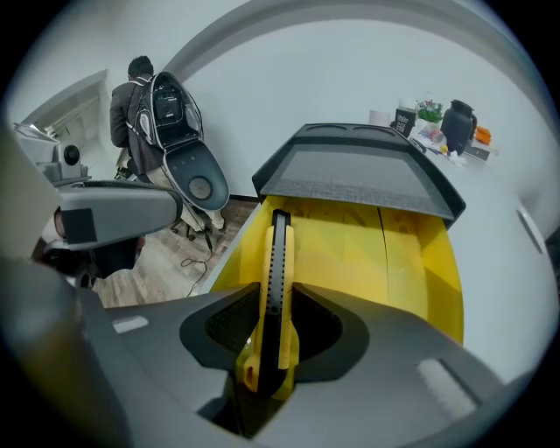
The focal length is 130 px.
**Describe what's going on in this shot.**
A gripper with dark jaws is in front of an open yellow box on a white table, with a person wearing an open backpack standing in the background.

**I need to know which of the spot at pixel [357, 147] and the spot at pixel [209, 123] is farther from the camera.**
The spot at pixel [209, 123].

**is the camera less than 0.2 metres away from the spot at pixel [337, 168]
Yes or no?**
Yes.

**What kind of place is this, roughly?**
Indoor room with white walls

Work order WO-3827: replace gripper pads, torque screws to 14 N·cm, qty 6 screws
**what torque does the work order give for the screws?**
The work order gives 14 N·cm for the screws.

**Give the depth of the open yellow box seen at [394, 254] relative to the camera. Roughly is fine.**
0.12 metres.

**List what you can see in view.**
A yellow box with a dark lid, gripper jaws, a person with an open backpack, a robot arm, a dark jug and a small green plant.

